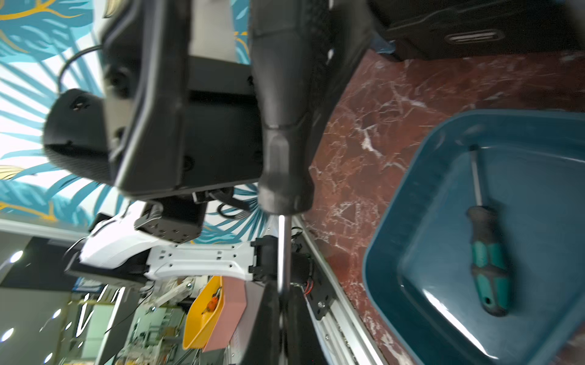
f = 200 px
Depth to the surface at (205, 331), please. 71.1 cm
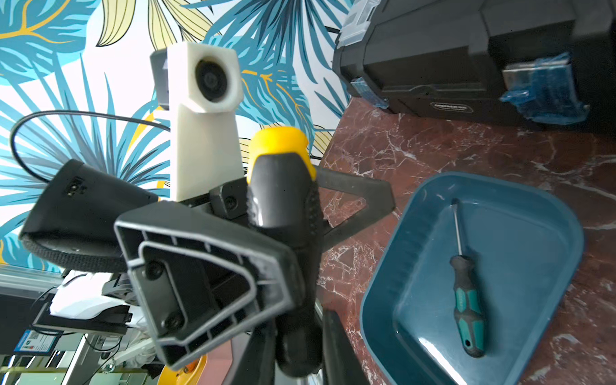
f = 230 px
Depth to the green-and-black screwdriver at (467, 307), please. 26.1 cm
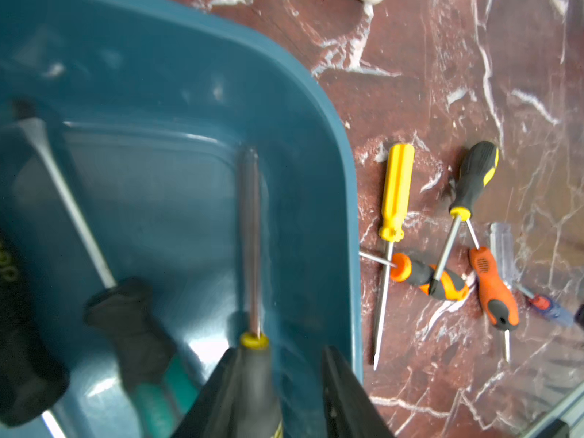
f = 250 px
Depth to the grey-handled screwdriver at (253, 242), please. 14.2 cm
